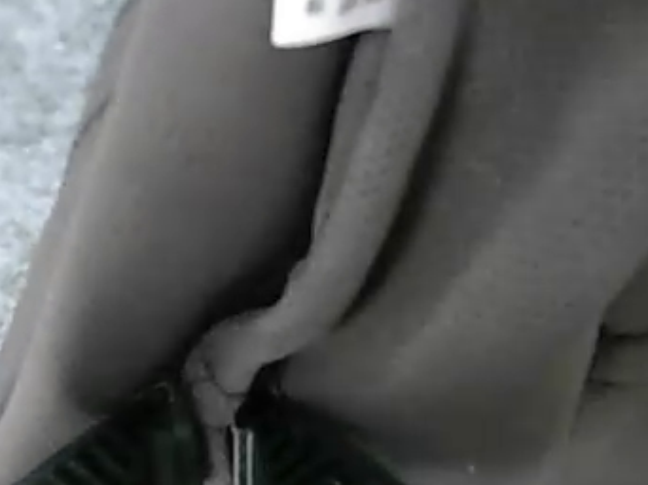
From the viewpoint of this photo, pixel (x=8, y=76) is 10.1 cm away.
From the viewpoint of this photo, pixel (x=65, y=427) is 11.9 cm away.
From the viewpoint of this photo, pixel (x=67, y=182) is 10.4 cm away.
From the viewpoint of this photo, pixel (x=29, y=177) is 10.8 cm away.
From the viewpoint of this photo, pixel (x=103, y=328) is 11.1 cm away.
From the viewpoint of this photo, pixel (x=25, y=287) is 11.5 cm away.
